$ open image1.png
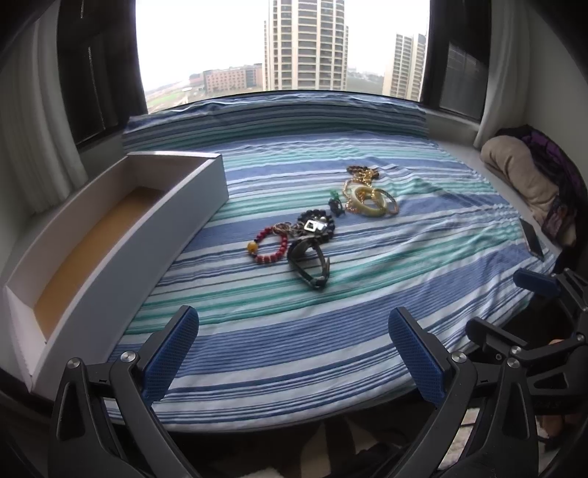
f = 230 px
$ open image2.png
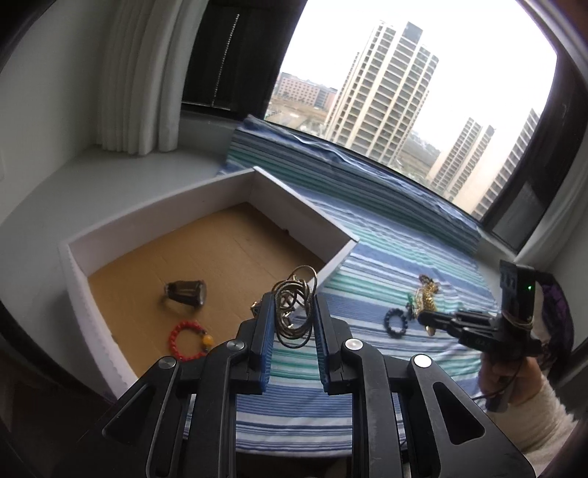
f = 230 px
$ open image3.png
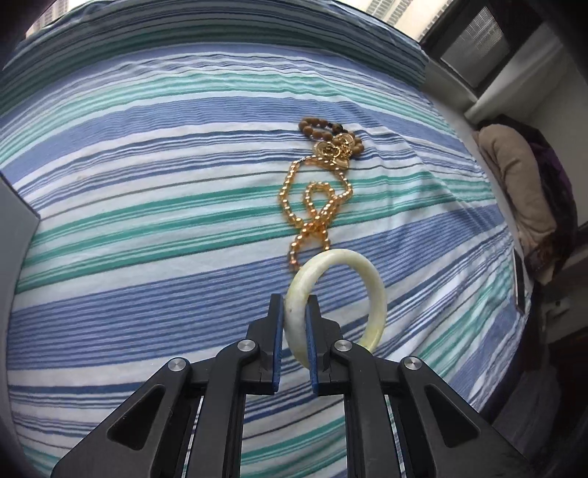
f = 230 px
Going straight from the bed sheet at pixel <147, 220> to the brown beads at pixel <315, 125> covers 8.2 inches.
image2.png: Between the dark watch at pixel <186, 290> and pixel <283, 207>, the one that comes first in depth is the dark watch at pixel <186, 290>.
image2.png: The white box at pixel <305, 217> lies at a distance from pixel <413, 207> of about 21.1 inches.
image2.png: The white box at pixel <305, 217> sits 20.0 inches from the camera.
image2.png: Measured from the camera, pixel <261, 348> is 3.0 inches away.
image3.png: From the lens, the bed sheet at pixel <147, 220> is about 5.9 inches away.
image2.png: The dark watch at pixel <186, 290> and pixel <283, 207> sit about 11.7 inches from each other.
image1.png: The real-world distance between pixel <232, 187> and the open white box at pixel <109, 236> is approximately 11.9 inches.
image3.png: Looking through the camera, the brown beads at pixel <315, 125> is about 9.5 inches away.
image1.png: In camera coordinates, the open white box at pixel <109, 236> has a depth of 14.7 inches.
